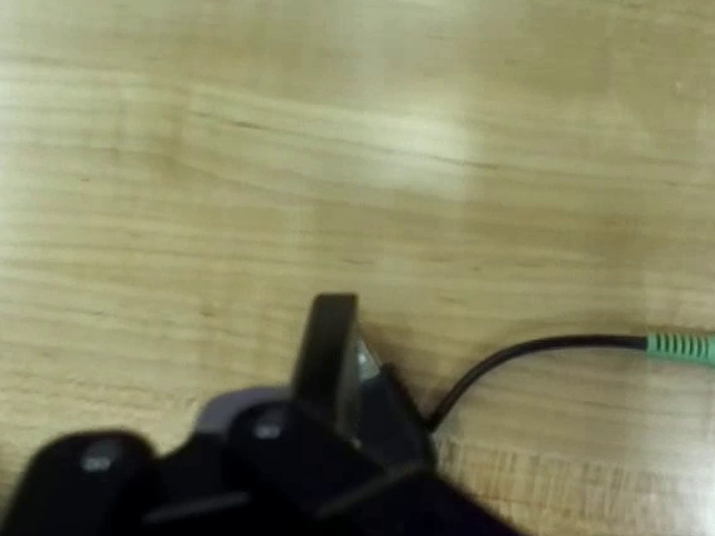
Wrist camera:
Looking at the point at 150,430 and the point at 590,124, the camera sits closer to the point at 590,124.
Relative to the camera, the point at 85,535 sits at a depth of 9.7 centimeters.
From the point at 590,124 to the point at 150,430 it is 14.2 centimeters.
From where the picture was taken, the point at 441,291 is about 23.7 centimeters away.
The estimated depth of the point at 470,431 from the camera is 24.4 centimeters.
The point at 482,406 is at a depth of 24.2 centimeters.
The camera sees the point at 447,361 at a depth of 24.1 centimeters.
